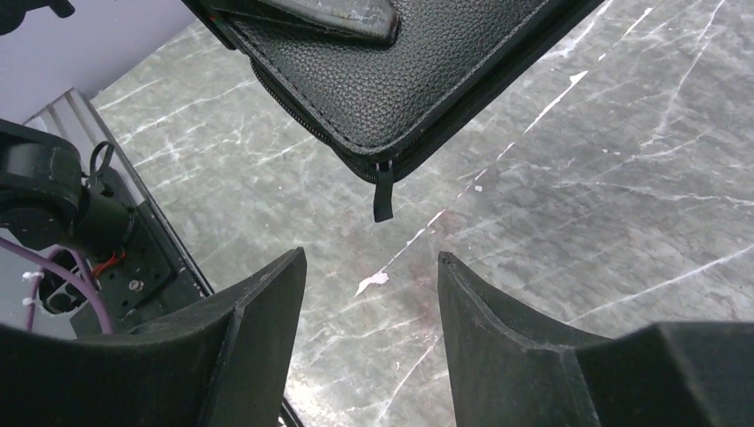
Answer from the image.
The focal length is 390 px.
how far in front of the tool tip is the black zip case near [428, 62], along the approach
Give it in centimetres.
Around 5.4cm forward.
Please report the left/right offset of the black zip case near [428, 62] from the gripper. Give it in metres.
About 0.022m to the right, I think.
